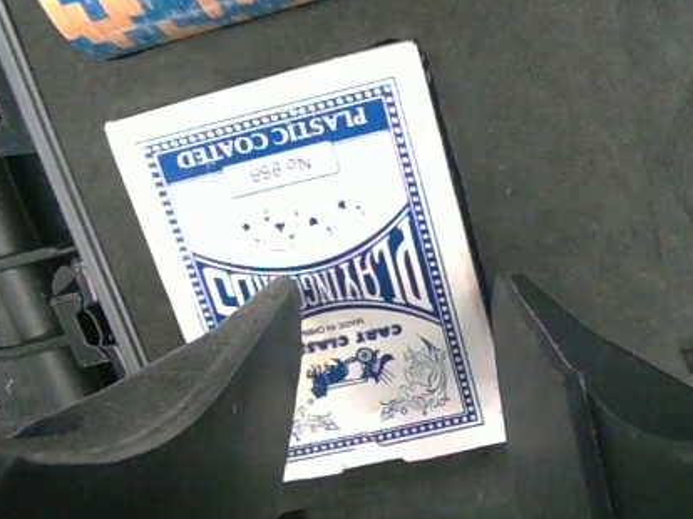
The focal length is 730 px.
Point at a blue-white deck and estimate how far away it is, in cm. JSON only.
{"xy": [307, 203], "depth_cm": 14.9}
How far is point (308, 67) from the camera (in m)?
0.143
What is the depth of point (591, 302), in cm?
16.2
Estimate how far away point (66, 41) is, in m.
0.148
